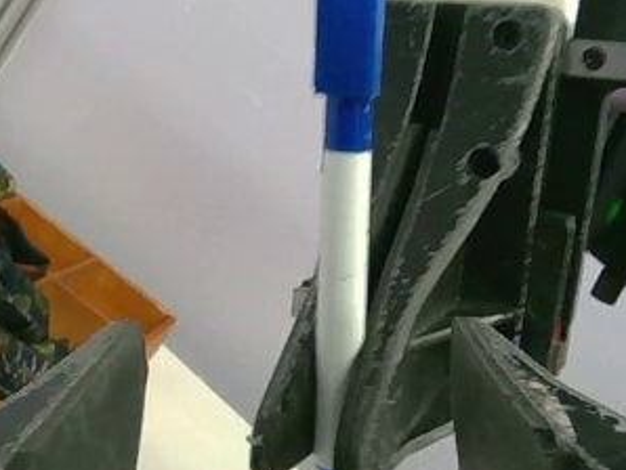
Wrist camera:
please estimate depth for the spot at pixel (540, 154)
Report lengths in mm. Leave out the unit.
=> 202
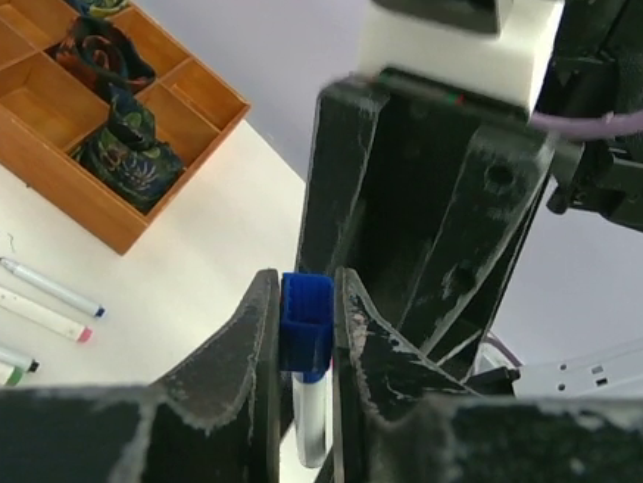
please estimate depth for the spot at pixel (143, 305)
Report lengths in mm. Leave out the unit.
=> 478
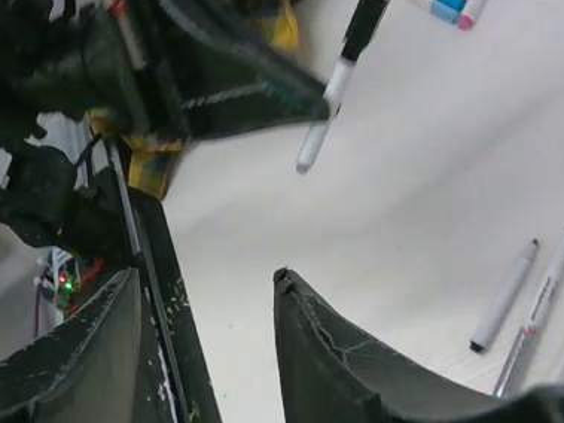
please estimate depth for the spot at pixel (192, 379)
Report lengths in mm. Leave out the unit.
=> 503
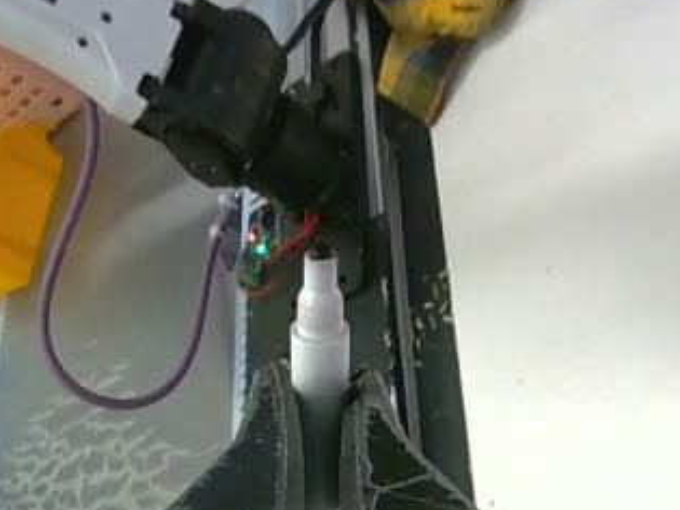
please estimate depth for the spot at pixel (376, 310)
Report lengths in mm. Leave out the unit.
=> 487
